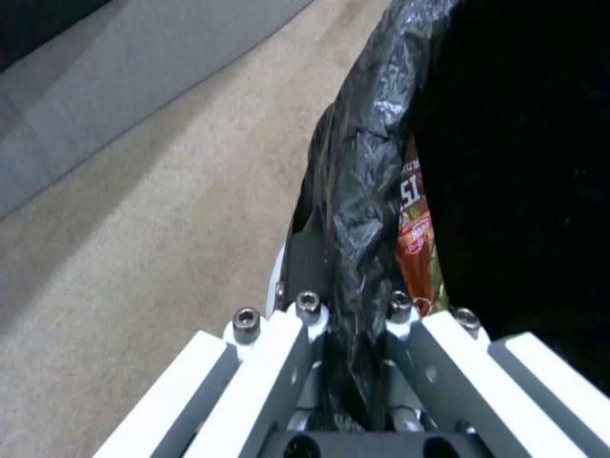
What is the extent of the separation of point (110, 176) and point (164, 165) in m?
0.089

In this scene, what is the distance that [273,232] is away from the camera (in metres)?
0.529

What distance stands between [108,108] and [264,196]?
284 millimetres

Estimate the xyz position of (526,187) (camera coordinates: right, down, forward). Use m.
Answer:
(0.148, -0.021, 0.206)

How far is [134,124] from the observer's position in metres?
0.580

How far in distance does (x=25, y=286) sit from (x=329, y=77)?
0.635 metres

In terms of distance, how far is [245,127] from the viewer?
24.65 inches

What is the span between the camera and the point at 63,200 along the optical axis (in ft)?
1.645

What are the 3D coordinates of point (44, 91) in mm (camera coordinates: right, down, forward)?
(-363, -145, 429)

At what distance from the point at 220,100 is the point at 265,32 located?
197mm

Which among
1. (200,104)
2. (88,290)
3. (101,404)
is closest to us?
(101,404)

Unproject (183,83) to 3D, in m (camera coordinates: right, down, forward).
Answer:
(-0.245, -0.223, 0.626)

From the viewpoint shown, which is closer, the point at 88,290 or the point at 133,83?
the point at 88,290

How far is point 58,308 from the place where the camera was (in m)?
0.430

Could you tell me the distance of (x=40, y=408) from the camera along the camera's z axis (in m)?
0.378

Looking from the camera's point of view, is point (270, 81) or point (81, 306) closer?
point (81, 306)

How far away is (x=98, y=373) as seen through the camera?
401 mm

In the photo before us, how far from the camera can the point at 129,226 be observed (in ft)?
1.634

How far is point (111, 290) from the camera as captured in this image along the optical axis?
1.476 feet

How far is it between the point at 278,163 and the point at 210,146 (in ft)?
0.436

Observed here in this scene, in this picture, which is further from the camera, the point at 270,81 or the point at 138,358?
the point at 270,81

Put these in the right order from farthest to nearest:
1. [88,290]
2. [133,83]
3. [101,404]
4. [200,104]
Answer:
[200,104]
[133,83]
[88,290]
[101,404]

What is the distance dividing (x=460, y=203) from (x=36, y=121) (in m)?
0.551
